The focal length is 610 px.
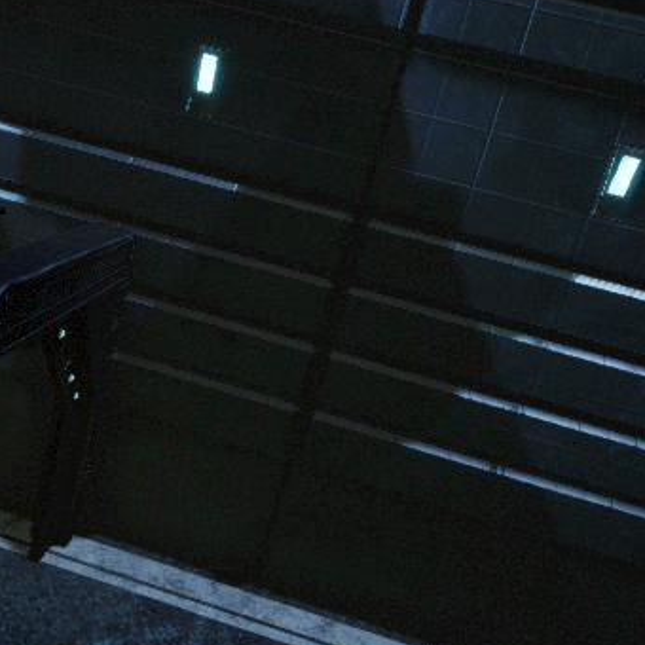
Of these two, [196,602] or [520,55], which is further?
[196,602]

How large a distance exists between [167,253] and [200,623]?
5157 millimetres

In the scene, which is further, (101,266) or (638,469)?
(638,469)

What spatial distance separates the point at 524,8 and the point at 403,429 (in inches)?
223

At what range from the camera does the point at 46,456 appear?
8.86m

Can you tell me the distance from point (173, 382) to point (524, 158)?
5663 millimetres

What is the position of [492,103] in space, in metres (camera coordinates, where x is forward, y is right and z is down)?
(7.77, 2.15, -2.84)

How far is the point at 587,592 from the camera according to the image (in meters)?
9.66

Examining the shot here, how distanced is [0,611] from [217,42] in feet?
26.1

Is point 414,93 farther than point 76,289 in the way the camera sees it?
Yes

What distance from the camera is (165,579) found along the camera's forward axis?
9.39 metres

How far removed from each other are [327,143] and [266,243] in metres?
1.58

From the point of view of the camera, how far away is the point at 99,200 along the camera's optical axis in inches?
316

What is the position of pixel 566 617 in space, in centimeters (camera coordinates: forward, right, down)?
(978, 341, 414)

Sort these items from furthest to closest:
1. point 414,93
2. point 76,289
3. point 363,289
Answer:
1. point 363,289
2. point 414,93
3. point 76,289

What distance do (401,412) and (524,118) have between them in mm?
4215

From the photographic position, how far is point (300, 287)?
27.3 ft

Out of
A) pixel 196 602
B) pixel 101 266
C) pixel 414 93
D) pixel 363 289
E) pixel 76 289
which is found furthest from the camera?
pixel 196 602

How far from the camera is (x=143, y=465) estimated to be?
9382 mm

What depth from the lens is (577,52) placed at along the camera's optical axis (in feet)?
24.2

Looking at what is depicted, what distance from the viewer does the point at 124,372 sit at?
8747 millimetres

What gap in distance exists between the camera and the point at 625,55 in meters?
7.39

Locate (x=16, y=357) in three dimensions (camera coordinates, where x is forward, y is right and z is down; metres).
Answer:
(8.74, -4.59, 0.51)
